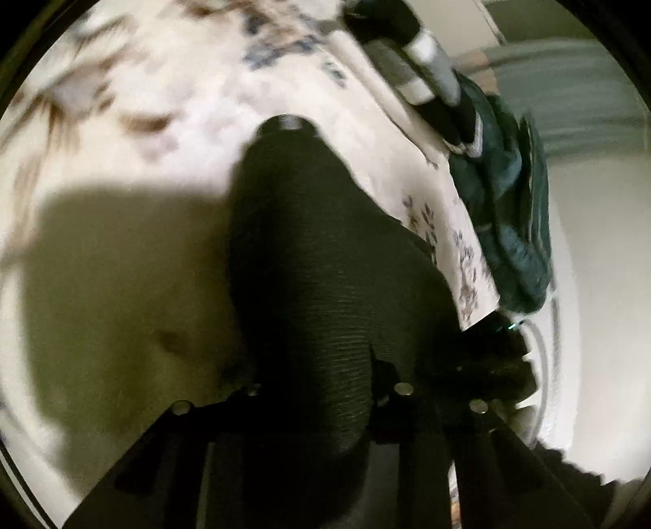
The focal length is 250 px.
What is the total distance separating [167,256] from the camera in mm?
82

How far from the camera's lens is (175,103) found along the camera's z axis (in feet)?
0.265

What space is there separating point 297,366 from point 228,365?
0.039 m

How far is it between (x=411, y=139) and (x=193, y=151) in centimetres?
32.4

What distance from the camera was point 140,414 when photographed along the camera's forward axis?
2.51 inches

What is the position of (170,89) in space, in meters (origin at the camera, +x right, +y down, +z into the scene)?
(-0.077, -0.091, 0.078)

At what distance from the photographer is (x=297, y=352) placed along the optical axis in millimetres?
78

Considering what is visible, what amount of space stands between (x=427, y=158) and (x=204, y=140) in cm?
35.7

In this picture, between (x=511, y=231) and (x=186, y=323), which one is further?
(x=511, y=231)

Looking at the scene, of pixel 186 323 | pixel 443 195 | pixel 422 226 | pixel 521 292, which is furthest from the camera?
pixel 521 292

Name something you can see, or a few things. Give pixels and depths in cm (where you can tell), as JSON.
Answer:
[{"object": "dark green garment", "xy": [509, 195], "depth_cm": 46.8}, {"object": "dark ribbed knit garment", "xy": [309, 265]}, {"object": "floral bedsheet", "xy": [171, 102], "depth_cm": 7.9}]

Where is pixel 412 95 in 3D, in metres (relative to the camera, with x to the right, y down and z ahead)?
(0.108, -0.228, 0.242)

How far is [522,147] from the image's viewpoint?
1.416 ft

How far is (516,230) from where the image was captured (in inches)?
21.10

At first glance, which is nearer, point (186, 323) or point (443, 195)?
point (186, 323)

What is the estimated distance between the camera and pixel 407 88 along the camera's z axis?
0.234 meters

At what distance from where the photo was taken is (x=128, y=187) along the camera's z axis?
0.069 m

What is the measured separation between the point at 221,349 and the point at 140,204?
6.8 centimetres
